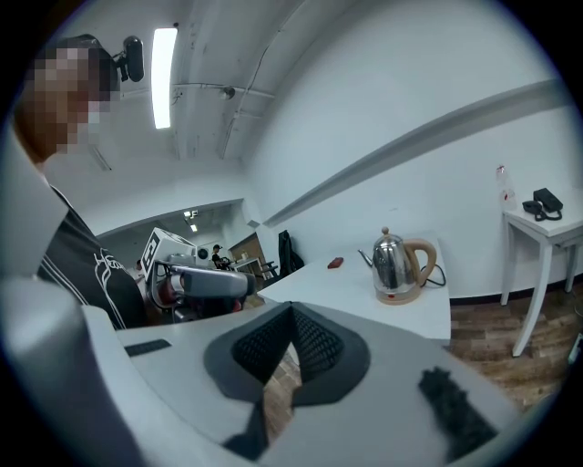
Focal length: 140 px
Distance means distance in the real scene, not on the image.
How far off is the spot at pixel (x=332, y=171) from the spot at pixel (x=401, y=241)? Roughly 1.1 metres
camera to the spot at pixel (x=271, y=115) distance pls Roughly 1.7 metres
Of the spot at pixel (x=332, y=171) and the spot at pixel (x=254, y=249), which is a longer way from the camera? The spot at pixel (x=254, y=249)
Which of the spot at pixel (x=266, y=254) and the spot at pixel (x=199, y=274) is at the front, depth-wise? The spot at pixel (x=199, y=274)
Pick the nearer of the spot at pixel (x=342, y=254) and the spot at pixel (x=401, y=241). The spot at pixel (x=401, y=241)
Measure how far the spot at pixel (x=199, y=274) and the spot at pixel (x=254, y=249) are from each other. Roughly 3.8 metres
